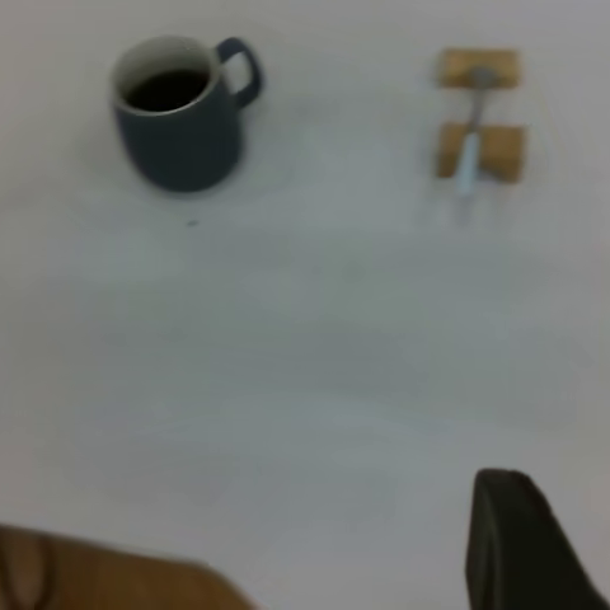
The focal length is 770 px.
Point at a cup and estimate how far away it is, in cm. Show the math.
Location: (181, 126)
Edges: (182, 192), (188, 38)
Size in the image = sqrt((188 - 182)^2 + (192 - 38)^2) = 154 px
True size: about 11.1 cm
Depth = focal length * true size / size in the image = 770 * 11.1 / 154 = 55.5 cm
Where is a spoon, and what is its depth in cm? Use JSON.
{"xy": [472, 126], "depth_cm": 57.2}
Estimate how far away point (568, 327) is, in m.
0.515
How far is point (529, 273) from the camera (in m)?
0.538
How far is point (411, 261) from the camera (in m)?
0.553
